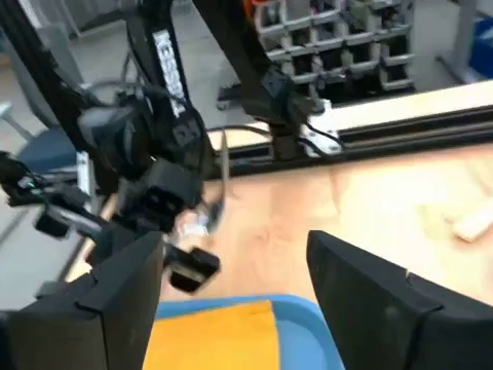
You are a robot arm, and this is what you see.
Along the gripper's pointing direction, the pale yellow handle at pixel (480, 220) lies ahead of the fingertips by 9.9 inches.
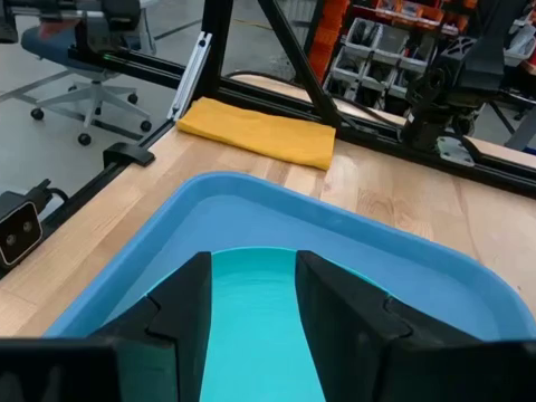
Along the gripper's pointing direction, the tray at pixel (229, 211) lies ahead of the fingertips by 10.9 inches.
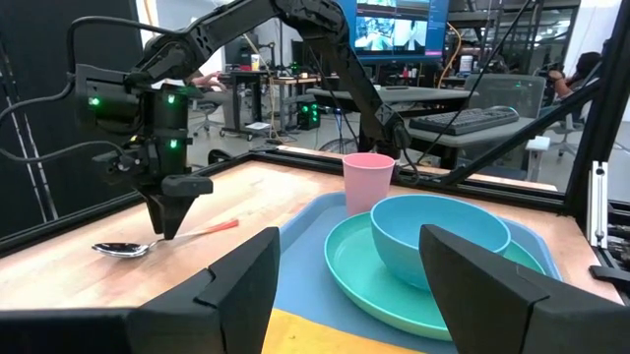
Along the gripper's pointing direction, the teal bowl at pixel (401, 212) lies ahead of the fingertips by 11.6 inches.
